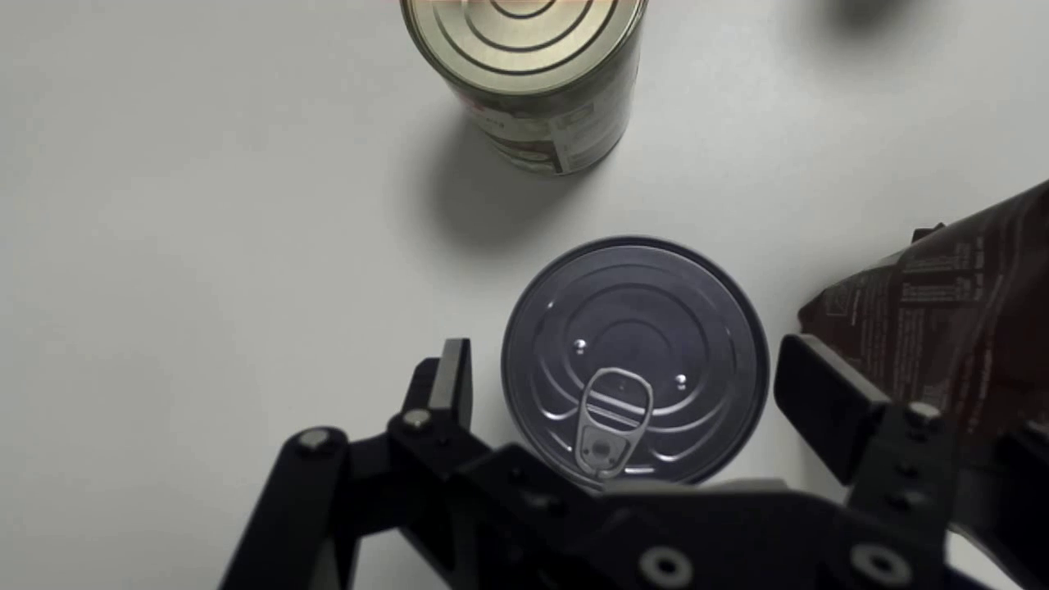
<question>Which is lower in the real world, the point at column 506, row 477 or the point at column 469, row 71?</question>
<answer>The point at column 469, row 71</answer>
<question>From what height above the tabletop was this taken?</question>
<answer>0.266 metres</answer>
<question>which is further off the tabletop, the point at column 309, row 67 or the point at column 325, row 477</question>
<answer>The point at column 325, row 477</answer>
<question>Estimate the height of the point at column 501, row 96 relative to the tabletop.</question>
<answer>0.103 metres</answer>
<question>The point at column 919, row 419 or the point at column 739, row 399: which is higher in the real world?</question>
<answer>The point at column 919, row 419</answer>
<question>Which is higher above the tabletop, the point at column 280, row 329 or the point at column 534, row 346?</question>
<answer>The point at column 534, row 346</answer>
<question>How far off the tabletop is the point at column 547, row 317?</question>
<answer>0.101 metres</answer>
